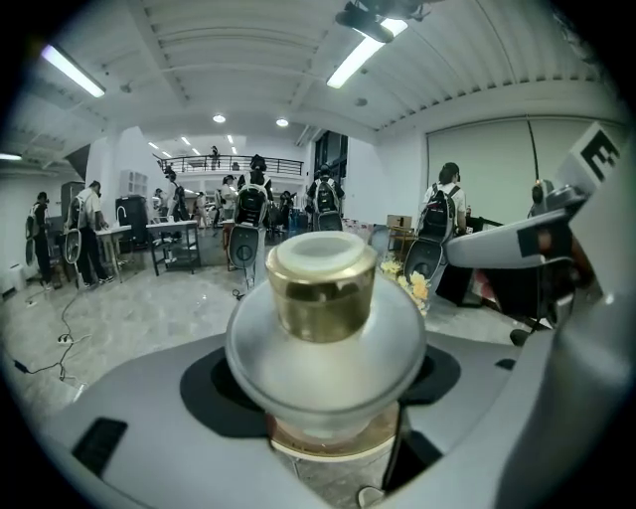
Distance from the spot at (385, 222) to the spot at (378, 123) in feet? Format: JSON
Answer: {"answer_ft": 6.7}
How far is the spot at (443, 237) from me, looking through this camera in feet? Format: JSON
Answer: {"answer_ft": 3.3}
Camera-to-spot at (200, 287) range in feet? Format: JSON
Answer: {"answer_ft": 5.0}
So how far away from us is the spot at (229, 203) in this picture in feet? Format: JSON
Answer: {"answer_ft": 10.0}
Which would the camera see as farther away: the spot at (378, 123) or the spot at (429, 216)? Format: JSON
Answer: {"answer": "spot at (378, 123)"}
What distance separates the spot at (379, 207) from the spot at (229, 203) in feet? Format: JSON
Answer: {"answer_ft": 11.1}
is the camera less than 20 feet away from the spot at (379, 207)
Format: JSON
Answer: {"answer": true}
